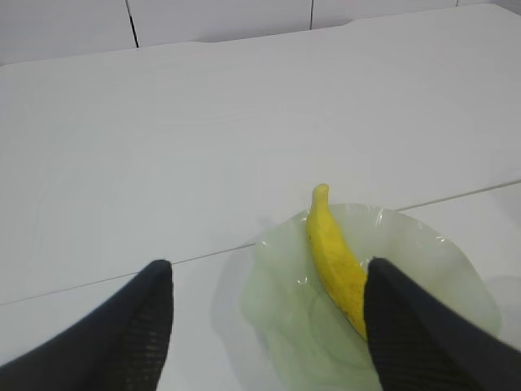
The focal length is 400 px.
the banana depth estimate: 396mm
the banana L/R of the fingertips: Right
tool tip to the plate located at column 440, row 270 along axis: 236mm
the plate left or right of hand: Right
